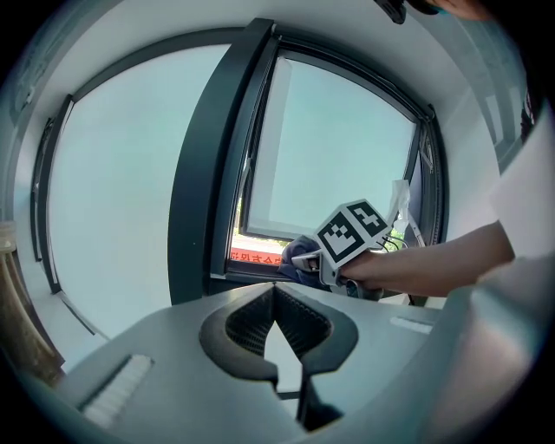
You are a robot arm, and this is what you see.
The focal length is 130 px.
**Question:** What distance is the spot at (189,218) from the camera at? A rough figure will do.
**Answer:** 21cm

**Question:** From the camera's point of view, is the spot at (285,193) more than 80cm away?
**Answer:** no

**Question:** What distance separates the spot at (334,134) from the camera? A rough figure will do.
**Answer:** 45cm

